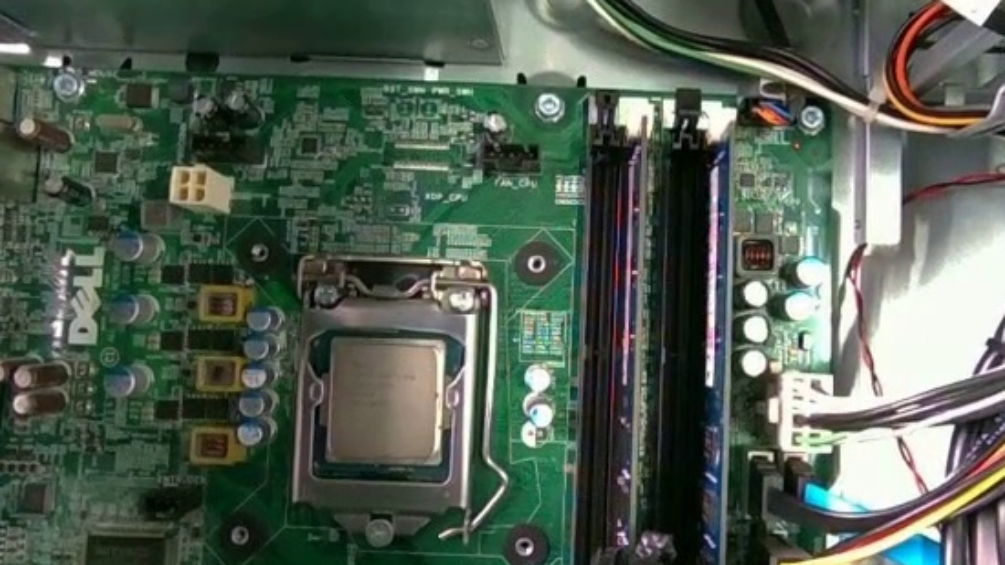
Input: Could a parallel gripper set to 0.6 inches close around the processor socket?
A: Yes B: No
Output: B
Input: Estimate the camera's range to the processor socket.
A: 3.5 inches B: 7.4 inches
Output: B
